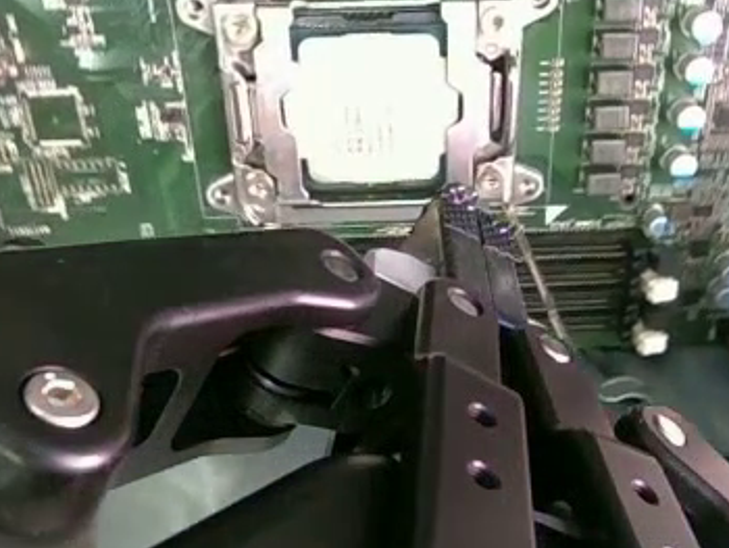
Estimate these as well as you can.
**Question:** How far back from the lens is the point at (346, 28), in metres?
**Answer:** Around 0.225 metres.

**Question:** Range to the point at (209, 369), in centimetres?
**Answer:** About 9.9 centimetres.

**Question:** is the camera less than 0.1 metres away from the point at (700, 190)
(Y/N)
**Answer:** N.

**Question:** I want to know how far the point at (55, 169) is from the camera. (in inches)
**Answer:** Close to 10.0 inches.

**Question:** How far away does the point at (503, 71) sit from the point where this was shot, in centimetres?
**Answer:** Maybe 23.3 centimetres.

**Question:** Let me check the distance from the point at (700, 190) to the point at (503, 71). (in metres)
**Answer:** It comes to 0.075 metres.

